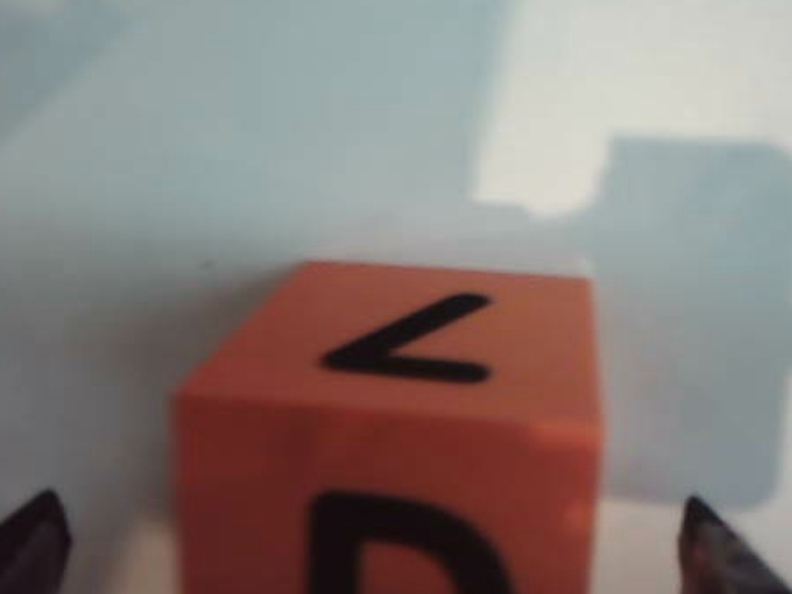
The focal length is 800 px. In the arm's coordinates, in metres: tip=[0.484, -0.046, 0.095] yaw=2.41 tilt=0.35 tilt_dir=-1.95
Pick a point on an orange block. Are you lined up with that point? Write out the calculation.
Orange block: at (397, 450)
Spot straight below the gripper: (367, 525)
Offset right in the picture ≈ 0.004 m
Offset up in the picture ≈ 0.012 m
Picture right, in the arm's axes = (cos(yaw), sin(yaw)) = (cos(2.41), sin(2.41)) = (-0.744, 0.668)
Picture up, in the arm's axes = (-sin(yaw), cos(yaw)) = (-0.668, -0.744)
Move = offset right × picture right + offset up × picture up = 0.004 × (-0.744, 0.668) + 0.012 × (-0.668, -0.744) = (-0.011, -0.006) m
Goal = tip + move = (0.484, -0.046) + (-0.011, -0.006) = (0.473, -0.052) m
Distance to move = √((-0.011)² + (-0.006)²) = 0.013 m
Lined up (within 0.02 m)? 0.013 < 0.02, so yes
